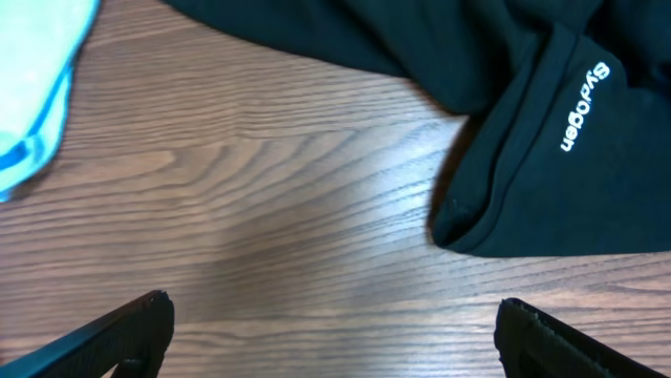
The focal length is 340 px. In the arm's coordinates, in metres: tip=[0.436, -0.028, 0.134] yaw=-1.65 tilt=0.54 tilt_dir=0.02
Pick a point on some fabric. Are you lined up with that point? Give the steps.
Fabric: at (45, 25)
Spot straight below the gripper: (347, 256)
Gap right in the picture ~ -0.222 m
Gap up in the picture ~ 0.165 m
Picture right, in the arm's axes = (cos(yaw), sin(yaw)) = (cos(-1.65), sin(-1.65)) = (-0.079, -0.997)
Picture up, in the arm's axes = (-sin(yaw), cos(yaw)) = (0.997, -0.079)
Move = gap right * picture right + gap up * picture up = -0.222 * (-0.079, -0.997) + 0.165 * (0.997, -0.079) = (0.182, 0.208) m
Target = tip + move = (0.436, -0.028) + (0.182, 0.208) = (0.618, 0.180) m
Distance to move = sqrt(0.182**2 + 0.208**2) = 0.276 m
Lined up (within 0.02 m)? 0.276 >= 0.02, so no
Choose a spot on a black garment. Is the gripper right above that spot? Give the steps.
Black garment: at (553, 66)
Spot straight below the gripper: (347, 256)
Gap right in the picture ~ 0.115 m
Gap up in the picture ~ 0.110 m
Picture right, in the arm's axes = (cos(yaw), sin(yaw)) = (cos(-1.65), sin(-1.65)) = (-0.079, -0.997)
Picture up, in the arm's axes = (-sin(yaw), cos(yaw)) = (0.997, -0.079)
Move = gap right * picture right + gap up * picture up = 0.115 * (-0.079, -0.997) + 0.110 * (0.997, -0.079) = (0.101, -0.123) m
Target = tip + move = (0.436, -0.028) + (0.101, -0.123) = (0.537, -0.151) m
Distance to move = sqrt(0.101**2 + (-0.123)**2) = 0.159 m
Lined up (within 0.02 m)? 0.159 >= 0.02, so no
